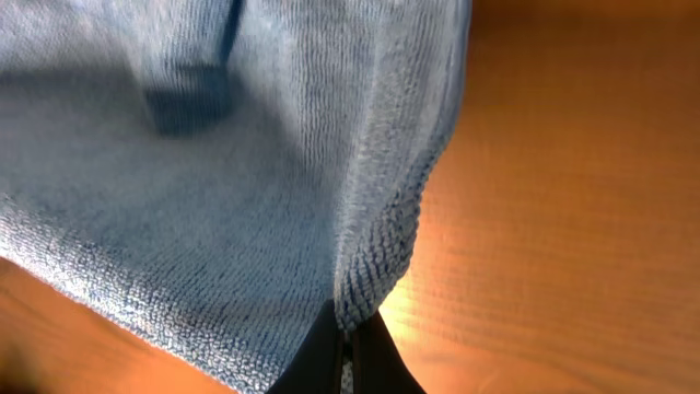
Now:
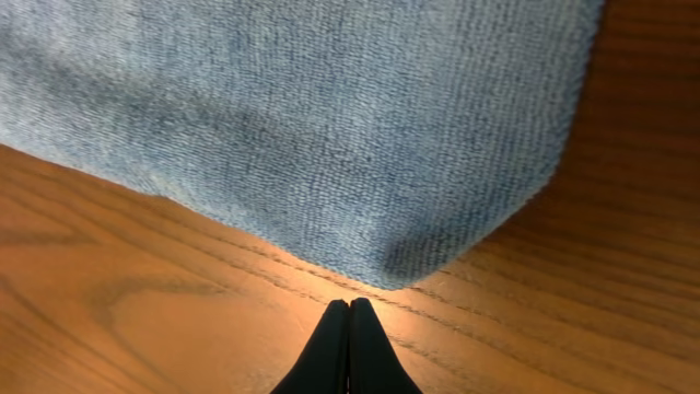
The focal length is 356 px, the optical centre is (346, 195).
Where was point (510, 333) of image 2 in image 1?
[437, 321]
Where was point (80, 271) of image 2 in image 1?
hidden
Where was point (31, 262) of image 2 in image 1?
hidden
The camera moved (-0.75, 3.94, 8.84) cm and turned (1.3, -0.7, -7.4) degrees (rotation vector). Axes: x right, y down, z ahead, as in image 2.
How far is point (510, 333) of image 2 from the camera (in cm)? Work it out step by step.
In image 1: (437, 321)
Lens distortion: small
With the camera's turn undone = (437, 321) rotated by (-1.3, 0.7, 7.4) degrees = (425, 342)
Parallax in x = 425 - 510 = -85 px
Pixels from centre = 425 - 346 = 79 px
Depth = (focal length * move right - pixels from centre * move ahead) / parallax = (356 * (-0.75) - 79 * 8.84) / (-85) = (-267 - 698.36) / (-85) = -965.36 / (-85) = 11.4 cm
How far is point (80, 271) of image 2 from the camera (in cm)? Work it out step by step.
In image 1: hidden, so can't triangulate
Depth by eye: about 18.0 cm
